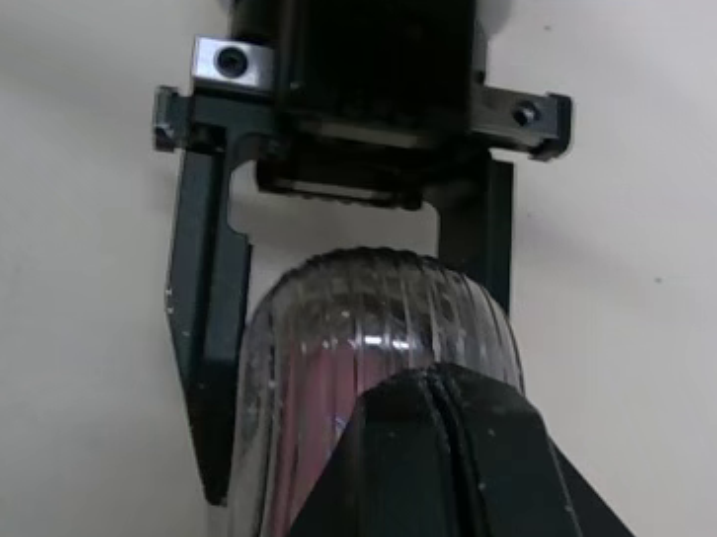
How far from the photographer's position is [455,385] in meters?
0.081

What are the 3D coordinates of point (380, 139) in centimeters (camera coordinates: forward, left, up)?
(14.5, -0.4, 2.3)

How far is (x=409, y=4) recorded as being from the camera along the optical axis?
13.6 centimetres

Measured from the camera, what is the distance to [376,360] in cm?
10.8

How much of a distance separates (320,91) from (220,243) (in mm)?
34

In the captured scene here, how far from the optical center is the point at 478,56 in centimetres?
14.5

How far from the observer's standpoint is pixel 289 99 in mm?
133

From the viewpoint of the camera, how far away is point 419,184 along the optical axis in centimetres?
17.6

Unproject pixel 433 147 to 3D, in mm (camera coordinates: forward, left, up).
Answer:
(152, -15, 23)

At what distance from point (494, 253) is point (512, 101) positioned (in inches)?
1.20

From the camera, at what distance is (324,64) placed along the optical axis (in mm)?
133

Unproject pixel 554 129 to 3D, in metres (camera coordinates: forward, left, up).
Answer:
(0.155, -0.039, 0.027)

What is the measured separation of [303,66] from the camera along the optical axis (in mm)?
133

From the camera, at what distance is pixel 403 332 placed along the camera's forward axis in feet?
0.365
